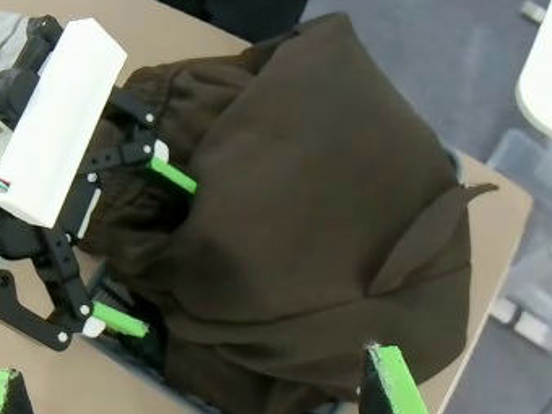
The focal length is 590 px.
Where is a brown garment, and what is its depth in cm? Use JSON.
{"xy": [322, 244], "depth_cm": 36.7}
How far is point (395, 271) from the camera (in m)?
0.375
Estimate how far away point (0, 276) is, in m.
0.282
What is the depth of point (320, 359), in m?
0.390
